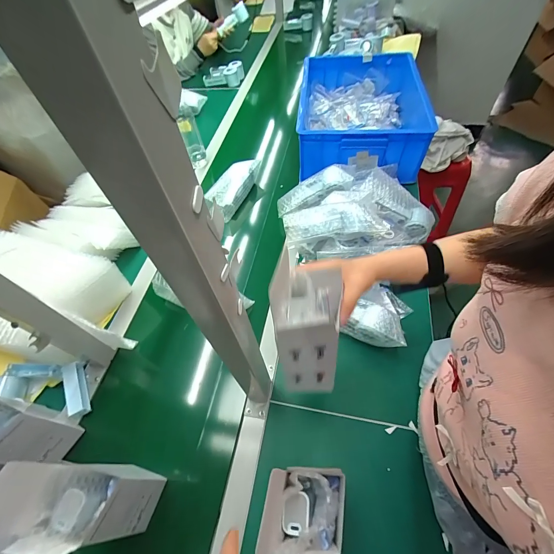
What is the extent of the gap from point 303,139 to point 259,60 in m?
0.781

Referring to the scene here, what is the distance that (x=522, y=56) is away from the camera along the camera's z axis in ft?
5.974

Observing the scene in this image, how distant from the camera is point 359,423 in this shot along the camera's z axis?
1.712 feet

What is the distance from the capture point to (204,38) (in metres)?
1.217

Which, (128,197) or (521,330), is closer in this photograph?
(128,197)

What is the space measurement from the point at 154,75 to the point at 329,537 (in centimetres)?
44.3

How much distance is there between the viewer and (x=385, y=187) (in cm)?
68.4

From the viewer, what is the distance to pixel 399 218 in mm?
694

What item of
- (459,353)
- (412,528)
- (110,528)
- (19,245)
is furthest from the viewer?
(19,245)

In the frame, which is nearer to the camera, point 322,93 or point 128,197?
point 128,197

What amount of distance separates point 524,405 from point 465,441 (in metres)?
0.080

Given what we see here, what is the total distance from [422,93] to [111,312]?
3.518ft

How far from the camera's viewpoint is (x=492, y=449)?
0.220 m

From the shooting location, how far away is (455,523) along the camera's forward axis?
0.393m

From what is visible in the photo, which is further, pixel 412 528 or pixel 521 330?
pixel 412 528

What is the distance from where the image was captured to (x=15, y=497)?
325 millimetres

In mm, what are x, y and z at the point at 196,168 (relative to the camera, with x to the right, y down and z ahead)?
(-265, -359, 985)

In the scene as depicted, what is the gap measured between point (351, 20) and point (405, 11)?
334 mm

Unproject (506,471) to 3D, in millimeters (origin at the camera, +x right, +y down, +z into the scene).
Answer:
(158, 134, 205)

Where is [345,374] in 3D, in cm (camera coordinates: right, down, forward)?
(12.9, 18.6, 56.3)

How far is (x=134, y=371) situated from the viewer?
2.377 feet

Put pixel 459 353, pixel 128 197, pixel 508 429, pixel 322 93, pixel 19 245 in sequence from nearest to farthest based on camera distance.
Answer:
pixel 128 197 < pixel 508 429 < pixel 459 353 < pixel 19 245 < pixel 322 93

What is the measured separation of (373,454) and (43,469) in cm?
46.1
